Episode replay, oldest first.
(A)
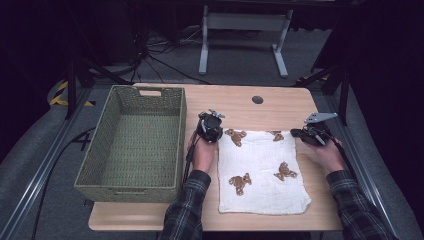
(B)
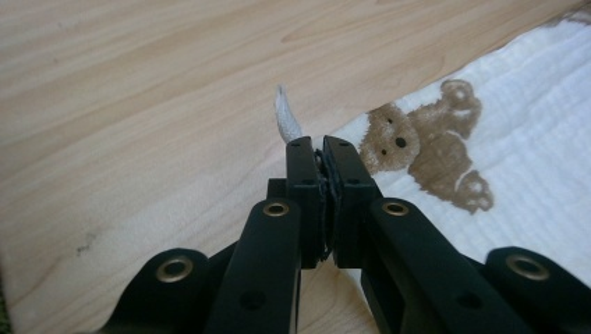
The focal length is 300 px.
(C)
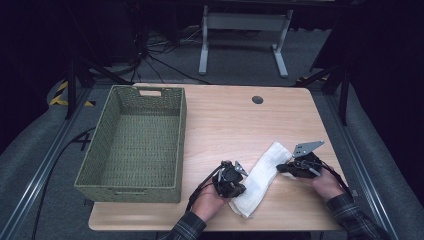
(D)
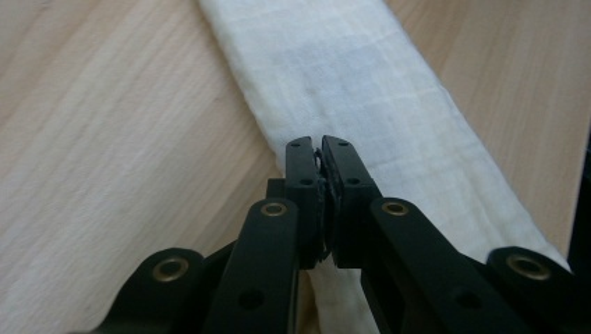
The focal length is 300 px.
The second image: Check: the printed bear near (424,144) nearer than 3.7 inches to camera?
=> nope
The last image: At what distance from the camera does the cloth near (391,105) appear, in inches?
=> 4.7
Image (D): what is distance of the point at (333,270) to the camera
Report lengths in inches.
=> 3.7
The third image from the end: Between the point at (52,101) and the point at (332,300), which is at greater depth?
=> point at (52,101)
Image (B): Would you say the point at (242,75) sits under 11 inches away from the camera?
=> yep
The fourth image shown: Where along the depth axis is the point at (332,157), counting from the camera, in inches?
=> 3.6
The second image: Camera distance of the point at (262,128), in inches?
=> 6.5
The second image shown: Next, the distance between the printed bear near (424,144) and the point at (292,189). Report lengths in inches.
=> 4.1
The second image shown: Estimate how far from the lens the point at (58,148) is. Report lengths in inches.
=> 6.1
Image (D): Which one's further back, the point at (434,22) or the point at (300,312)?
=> point at (434,22)
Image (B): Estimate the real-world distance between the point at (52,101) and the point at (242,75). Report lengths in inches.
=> 4.2
